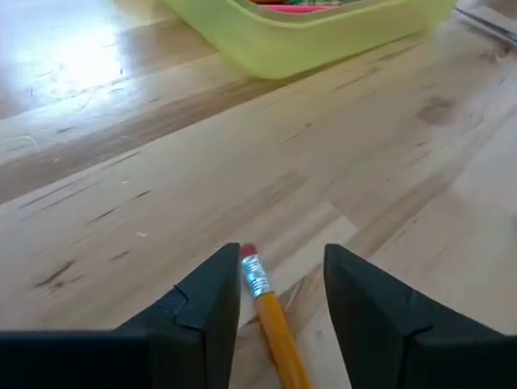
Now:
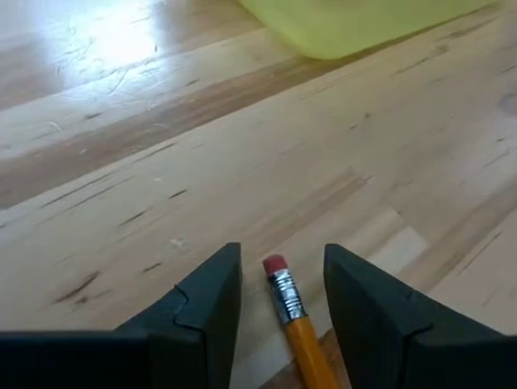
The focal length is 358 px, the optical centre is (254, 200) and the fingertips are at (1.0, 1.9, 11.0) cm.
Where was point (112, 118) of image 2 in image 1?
[83, 132]
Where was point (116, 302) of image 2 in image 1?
[89, 285]
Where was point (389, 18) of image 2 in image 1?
[329, 44]
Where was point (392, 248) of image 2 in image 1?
[328, 233]
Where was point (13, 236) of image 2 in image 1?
out of view
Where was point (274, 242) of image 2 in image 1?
[227, 232]
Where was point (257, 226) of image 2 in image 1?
[212, 219]
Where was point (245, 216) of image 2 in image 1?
[202, 211]
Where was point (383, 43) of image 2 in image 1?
[323, 65]
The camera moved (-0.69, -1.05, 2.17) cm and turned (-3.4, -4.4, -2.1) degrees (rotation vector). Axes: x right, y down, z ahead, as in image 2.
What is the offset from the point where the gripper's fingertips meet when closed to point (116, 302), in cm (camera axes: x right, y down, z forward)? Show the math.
In image 1: (89, 285)
Lens distortion: small
With the camera's turn undone = (89, 285) rotated by (3.4, 4.4, 2.1) degrees = (120, 255)
Parallax in y = 255 - 302 = -47 px
Pixels from centre = 255 - 200 = 55 px
Depth = (focal length * move down - pixels from centre * move ahead) / parallax = (358 * (-1.05) - 55 * 2.17) / (-47) = (-375.9 - 119.35) / (-47) = -495.25 / (-47) = 10.5 cm
Right of the camera = (x - centre x) * depth / focal length = (116 - 254) * 10.5 / 358 = -4.0 cm
Down from the camera = (y - centre y) * depth / focal length = (302 - 200) * 10.5 / 358 = 3.0 cm
From the fingertips = (right, down, depth) - fingertips = (-4.0, 3.0, 10.5) - (1.0, 1.9, 11.0) = (-5.0, 1.1, -0.5) cm
Is that point where the fingertips would close? no
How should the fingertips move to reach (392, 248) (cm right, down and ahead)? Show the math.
In image 1: (328, 233)
Lens distortion: small
With the camera's turn undone = (328, 233) rotated by (3.4, 4.4, 2.1) degrees = (356, 215)
Parallax in x = 356 - 392 = -36 px
Pixels from centre = 356 - 254 = 102 px
Depth = (focal length * move right - pixels from centre * move ahead) / parallax = (358 * (-0.69) - 102 * 2.17) / (-36) = (-247.02 - 221.34) / (-36) = -468.36 / (-36) = 13.0 cm
Right of the camera = (x - centre x) * depth / focal length = (392 - 254) * 13.0 / 358 = 5.0 cm
Down from the camera = (y - centre y) * depth / focal length = (248 - 200) * 13.0 / 358 = 1.7 cm
From the fingertips = (right, down, depth) - fingertips = (5.0, 1.7, 13.0) - (1.0, 1.9, 11.0) = (4.0, -0.2, 2.0) cm
Is that point where the fingertips would close? no
